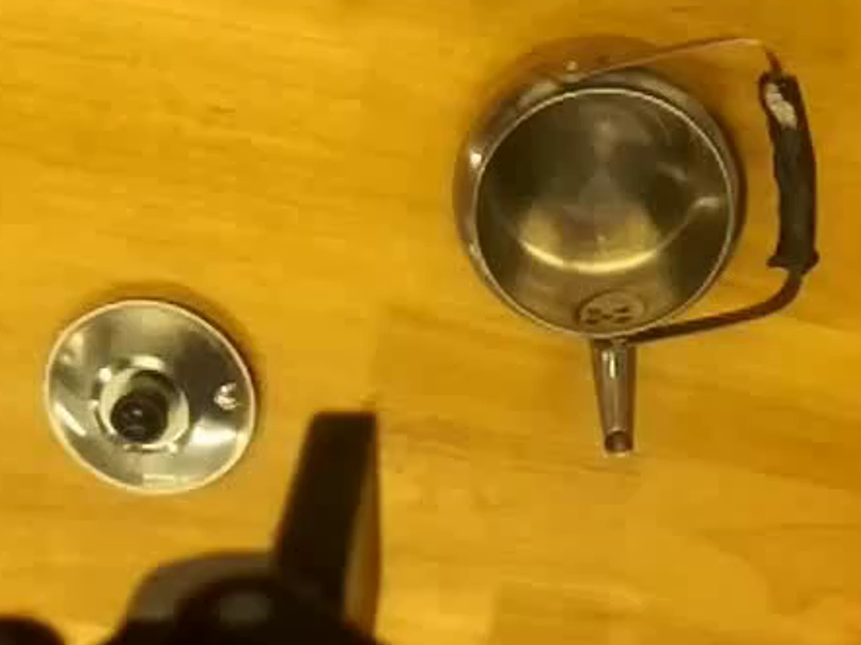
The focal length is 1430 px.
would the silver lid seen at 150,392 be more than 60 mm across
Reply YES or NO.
YES
